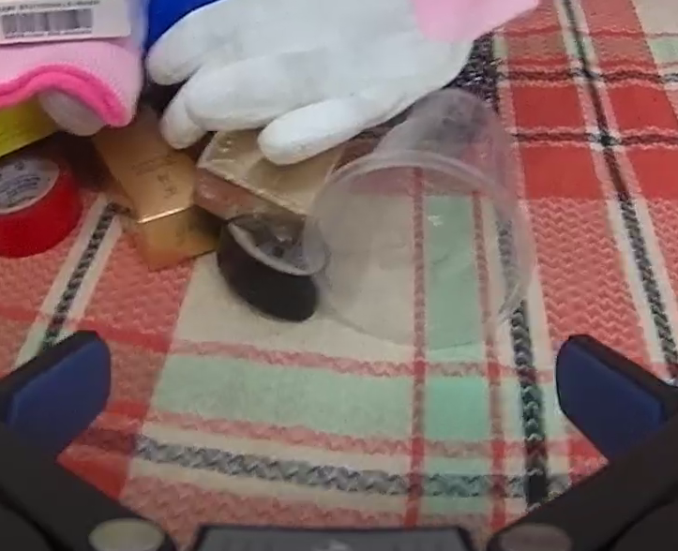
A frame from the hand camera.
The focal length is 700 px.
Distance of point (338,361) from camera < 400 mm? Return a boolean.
True
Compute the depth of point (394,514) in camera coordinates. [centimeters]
Approx. 17.8 cm.
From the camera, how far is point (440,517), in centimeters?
Approx. 17.7 cm.
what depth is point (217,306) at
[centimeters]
Approx. 23.2 cm.
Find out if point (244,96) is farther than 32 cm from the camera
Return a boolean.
False
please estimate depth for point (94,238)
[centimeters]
Approx. 25.5 cm.
